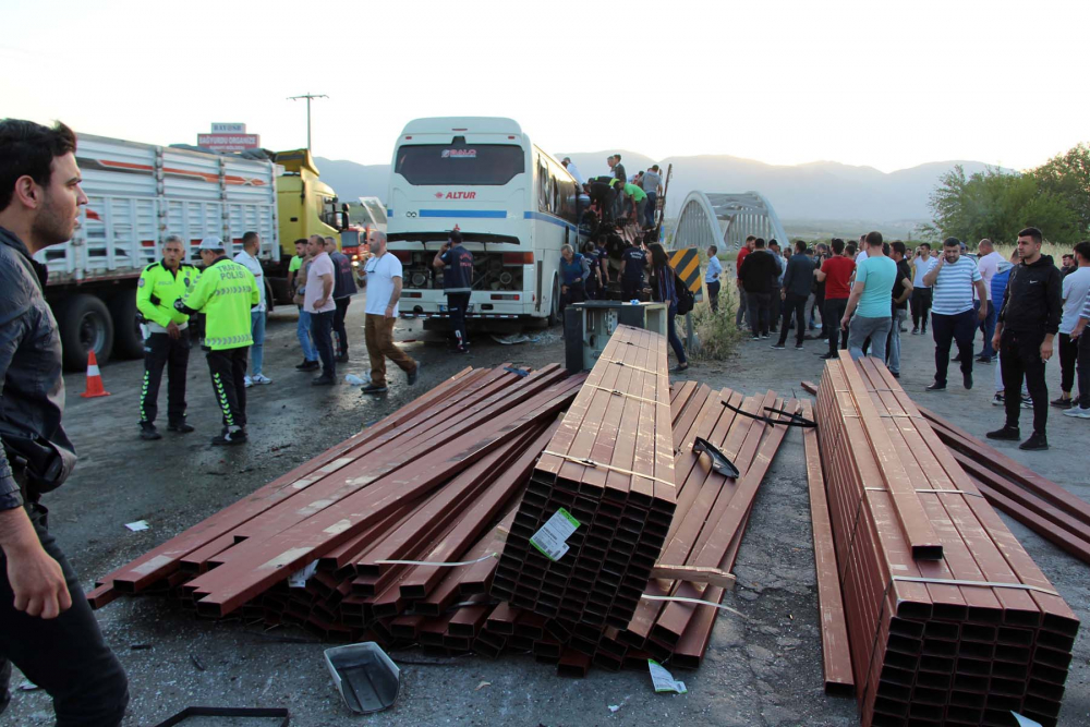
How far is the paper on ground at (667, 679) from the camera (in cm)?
323.6
